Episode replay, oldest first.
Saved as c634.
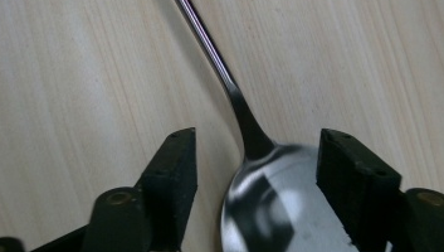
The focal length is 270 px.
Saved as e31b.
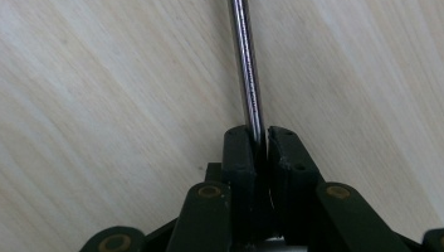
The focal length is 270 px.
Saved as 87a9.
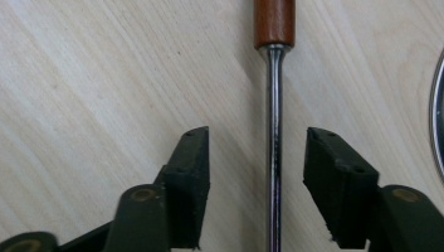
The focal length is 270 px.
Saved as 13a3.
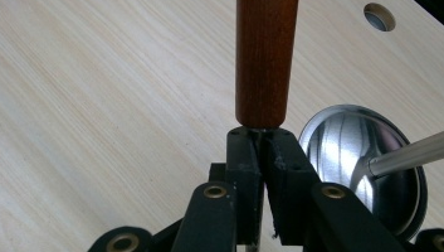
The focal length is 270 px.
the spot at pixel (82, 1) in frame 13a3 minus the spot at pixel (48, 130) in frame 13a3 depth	5 cm
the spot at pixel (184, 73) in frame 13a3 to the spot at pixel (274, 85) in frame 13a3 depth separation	18 cm
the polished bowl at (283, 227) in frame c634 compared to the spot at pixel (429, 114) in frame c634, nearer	the polished bowl at (283, 227) in frame c634
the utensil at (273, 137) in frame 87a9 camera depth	11 cm
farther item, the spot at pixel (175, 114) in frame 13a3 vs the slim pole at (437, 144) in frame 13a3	the spot at pixel (175, 114) in frame 13a3
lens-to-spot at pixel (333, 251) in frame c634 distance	13 cm
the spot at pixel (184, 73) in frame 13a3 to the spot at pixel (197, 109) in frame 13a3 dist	4 cm
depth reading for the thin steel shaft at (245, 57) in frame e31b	9 cm
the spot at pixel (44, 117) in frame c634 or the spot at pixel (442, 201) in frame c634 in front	the spot at pixel (442, 201) in frame c634
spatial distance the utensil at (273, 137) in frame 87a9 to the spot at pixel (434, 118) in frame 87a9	10 cm
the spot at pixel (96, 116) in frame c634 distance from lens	14 cm
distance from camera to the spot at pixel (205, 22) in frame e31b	11 cm
